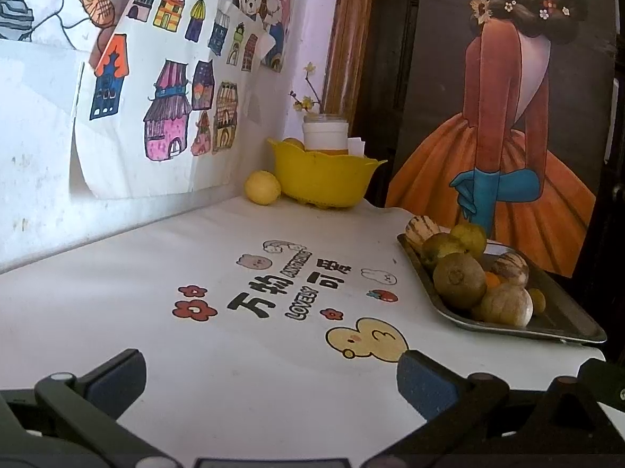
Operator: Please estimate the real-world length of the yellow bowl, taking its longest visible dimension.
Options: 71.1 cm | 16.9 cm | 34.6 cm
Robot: 16.9 cm
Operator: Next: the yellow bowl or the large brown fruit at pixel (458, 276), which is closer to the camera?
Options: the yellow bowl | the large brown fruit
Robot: the large brown fruit
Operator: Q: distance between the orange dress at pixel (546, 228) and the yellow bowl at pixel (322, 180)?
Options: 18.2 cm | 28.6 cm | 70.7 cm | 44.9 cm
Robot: 70.7 cm
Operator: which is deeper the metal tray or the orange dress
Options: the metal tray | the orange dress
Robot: the orange dress
